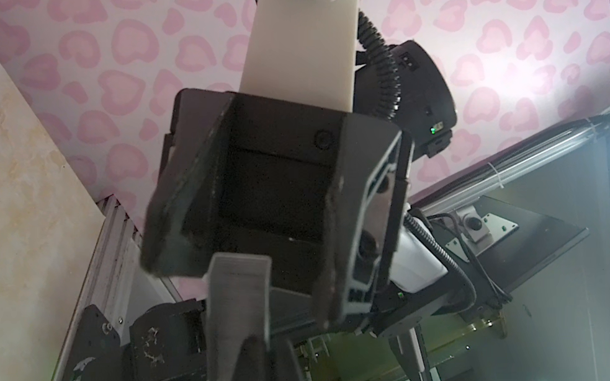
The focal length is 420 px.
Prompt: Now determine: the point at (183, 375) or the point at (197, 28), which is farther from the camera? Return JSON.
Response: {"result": "point at (197, 28)"}

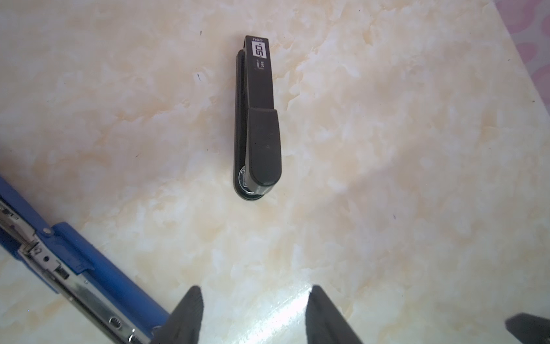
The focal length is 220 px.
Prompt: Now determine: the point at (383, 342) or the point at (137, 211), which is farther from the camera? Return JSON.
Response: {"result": "point at (383, 342)"}

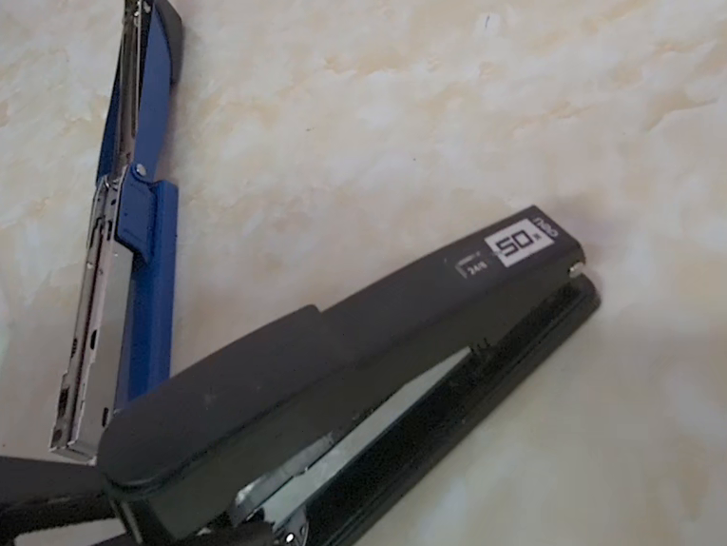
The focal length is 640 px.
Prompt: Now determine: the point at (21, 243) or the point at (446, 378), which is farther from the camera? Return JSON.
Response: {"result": "point at (21, 243)"}

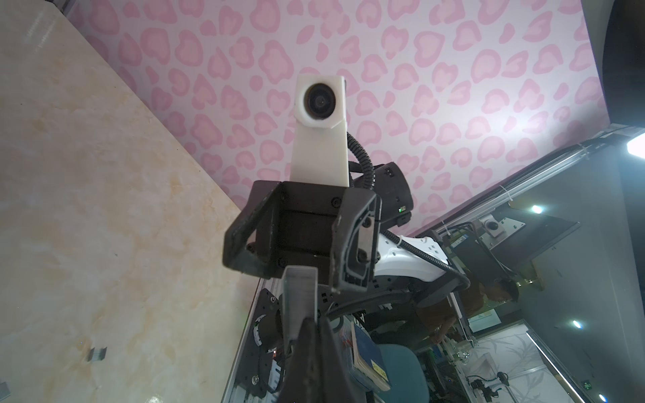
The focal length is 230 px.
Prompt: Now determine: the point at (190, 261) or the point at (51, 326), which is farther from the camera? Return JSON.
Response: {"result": "point at (190, 261)"}

